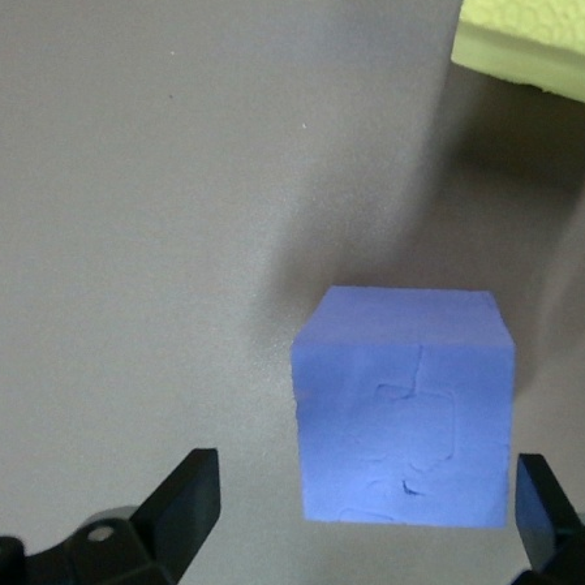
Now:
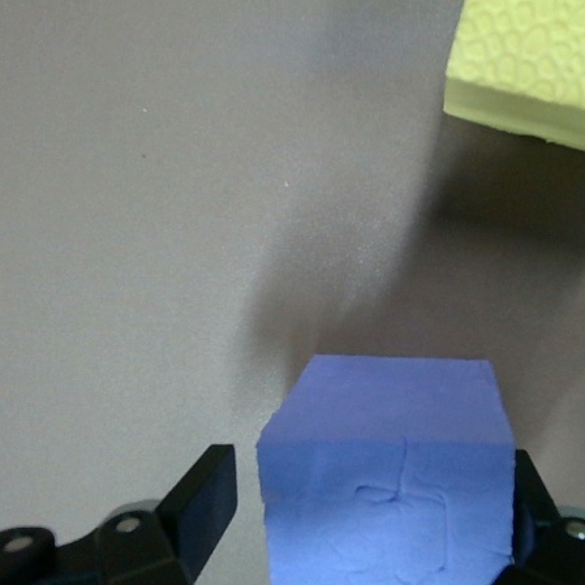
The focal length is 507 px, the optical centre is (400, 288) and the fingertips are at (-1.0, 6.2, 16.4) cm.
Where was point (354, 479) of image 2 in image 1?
[375, 379]
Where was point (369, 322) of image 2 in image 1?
[381, 257]
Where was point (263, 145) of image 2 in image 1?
[283, 89]
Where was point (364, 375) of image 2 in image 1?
[378, 301]
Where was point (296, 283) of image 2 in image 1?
[312, 218]
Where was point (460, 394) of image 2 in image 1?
[465, 314]
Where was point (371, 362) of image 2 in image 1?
[385, 292]
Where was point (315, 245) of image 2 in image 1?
[329, 184]
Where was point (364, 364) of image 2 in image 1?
[378, 293]
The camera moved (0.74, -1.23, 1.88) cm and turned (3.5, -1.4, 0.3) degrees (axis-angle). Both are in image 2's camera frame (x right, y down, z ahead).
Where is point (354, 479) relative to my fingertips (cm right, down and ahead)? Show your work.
In image 1: (375, 379)
Lens distortion: small
Without the rotation = (375, 379) rotated by (-3.5, 1.4, -0.3) degrees = (388, 411)
Shift in y = 411 - 479 = -68 px
Pixels from centre = 411 - 288 = 123 px
Depth = (focal length * move down - pixels from centre * move ahead) / shift = (507 * (-1.23) - 123 * 1.88) / (-68) = (-623.61 - 231.24) / (-68) = -854.85 / (-68) = 12.6 cm
Right of the camera = (x - centre x) * depth / focal length = (354 - 400) * 12.6 / 507 = -1.1 cm
Down from the camera = (y - centre y) * depth / focal length = (479 - 288) * 12.6 / 507 = 4.7 cm
Offset = (right, down, depth) - fingertips = (-1.1, 4.7, 12.6) - (-1.0, 6.2, 16.4) = (-0.1, -1.5, -3.8) cm
Would the fingertips close on that exact spot? maybe
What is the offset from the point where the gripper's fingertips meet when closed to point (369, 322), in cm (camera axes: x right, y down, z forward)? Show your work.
In image 1: (381, 257)
Lens distortion: small
Without the rotation = (381, 257) rotated by (-3.5, 1.4, -0.3) degrees = (393, 288)
Shift in y = 288 - 322 = -34 px
Pixels from centre = 288 - 288 = 0 px
Depth = (focal length * move down - pixels from centre * move ahead) / shift = (507 * (-1.23) - 0 * 1.88) / (-34) = (-623.61 - 0) / (-34) = -623.61 / (-34) = 18.3 cm
Right of the camera = (x - centre x) * depth / focal length = (369 - 400) * 18.3 / 507 = -1.1 cm
Down from the camera = (y - centre y) * depth / focal length = (322 - 288) * 18.3 / 507 = 1.2 cm
Offset = (right, down, depth) - fingertips = (-1.1, 1.2, 18.3) - (-1.0, 6.2, 16.4) = (-0.1, -5.0, 1.9) cm
Would the fingertips close on that exact spot? no
